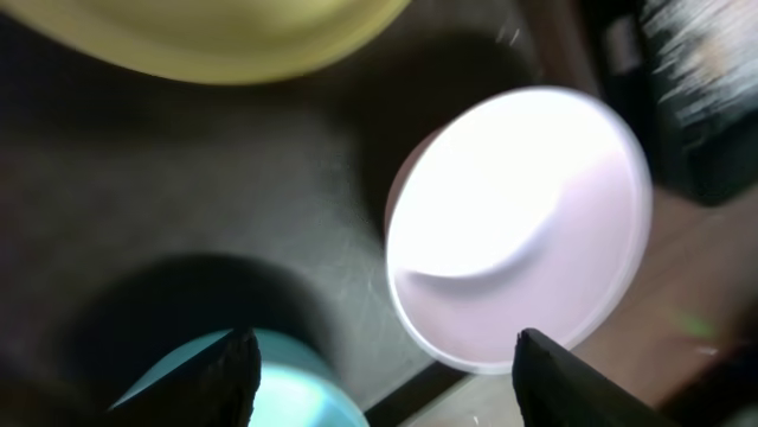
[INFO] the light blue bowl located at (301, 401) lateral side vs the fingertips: left
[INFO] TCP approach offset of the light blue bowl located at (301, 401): 6.8 cm
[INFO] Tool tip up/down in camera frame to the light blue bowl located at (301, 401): down
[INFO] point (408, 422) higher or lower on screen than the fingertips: lower
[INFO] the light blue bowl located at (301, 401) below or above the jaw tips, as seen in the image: below
